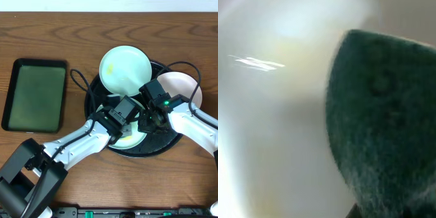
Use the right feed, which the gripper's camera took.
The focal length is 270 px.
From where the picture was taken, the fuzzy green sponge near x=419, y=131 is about 7.7 centimetres away.
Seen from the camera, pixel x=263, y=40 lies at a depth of 10.6 centimetres.
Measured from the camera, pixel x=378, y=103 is 7.9 centimetres away.
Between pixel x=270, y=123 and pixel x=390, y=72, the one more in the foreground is pixel x=390, y=72.
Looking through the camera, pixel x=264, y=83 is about 10.6 centimetres away.
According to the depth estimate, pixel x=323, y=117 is 10.5 centimetres from the camera.
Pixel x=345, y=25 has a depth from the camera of 10.3 centimetres.
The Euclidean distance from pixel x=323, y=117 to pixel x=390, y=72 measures 3.6 centimetres.
